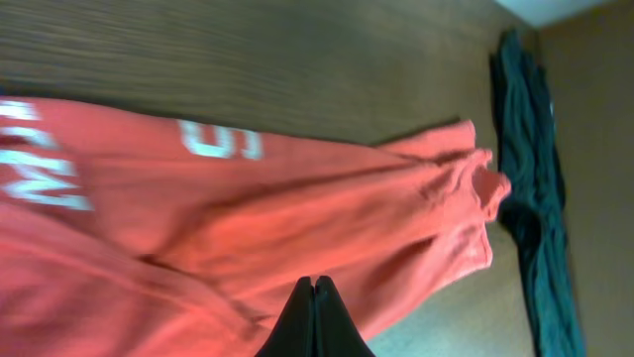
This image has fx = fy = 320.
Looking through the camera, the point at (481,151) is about 43 cm away.
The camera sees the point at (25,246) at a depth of 13 cm.
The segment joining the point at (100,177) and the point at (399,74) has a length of 31 cm.
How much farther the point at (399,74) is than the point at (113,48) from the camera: 18 cm.
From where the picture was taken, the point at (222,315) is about 18 cm away.
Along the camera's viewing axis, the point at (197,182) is 19 cm out.
